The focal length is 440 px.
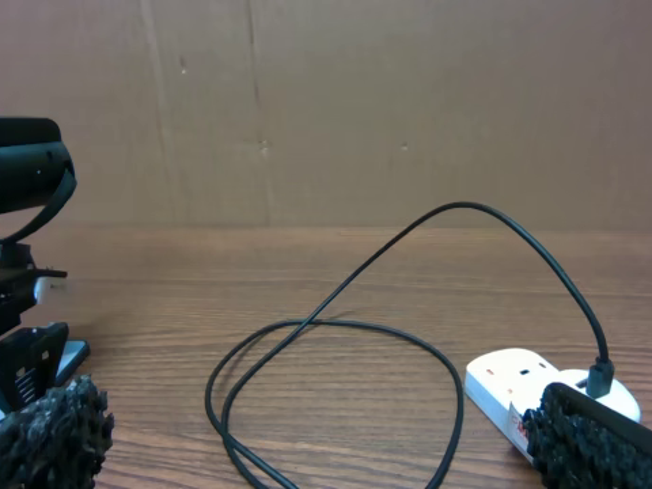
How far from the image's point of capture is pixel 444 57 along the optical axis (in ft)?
1.749

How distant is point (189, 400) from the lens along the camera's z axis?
0.349 metres

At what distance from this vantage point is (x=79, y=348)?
1.303 feet

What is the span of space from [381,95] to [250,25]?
186 mm

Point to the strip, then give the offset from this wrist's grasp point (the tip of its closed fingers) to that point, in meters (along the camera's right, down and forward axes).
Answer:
[527, 381], offset (0.143, 0.062, 0.216)

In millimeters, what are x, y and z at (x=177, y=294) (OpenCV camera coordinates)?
(-167, 56, 494)

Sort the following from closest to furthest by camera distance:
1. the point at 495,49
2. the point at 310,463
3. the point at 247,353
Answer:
the point at 310,463
the point at 247,353
the point at 495,49

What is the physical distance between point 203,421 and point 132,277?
266 millimetres

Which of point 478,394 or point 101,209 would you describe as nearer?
point 478,394

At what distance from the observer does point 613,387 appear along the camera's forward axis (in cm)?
25.9

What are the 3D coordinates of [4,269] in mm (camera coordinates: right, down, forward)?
(-257, 20, 349)

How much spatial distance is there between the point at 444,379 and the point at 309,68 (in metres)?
0.409

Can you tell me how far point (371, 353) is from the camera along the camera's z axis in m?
0.387

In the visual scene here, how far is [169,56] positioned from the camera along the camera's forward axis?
0.577 meters

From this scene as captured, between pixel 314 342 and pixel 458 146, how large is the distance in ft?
1.087

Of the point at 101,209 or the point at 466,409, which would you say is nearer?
the point at 466,409

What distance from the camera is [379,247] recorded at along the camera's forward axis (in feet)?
1.870

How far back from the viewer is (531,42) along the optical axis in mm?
512
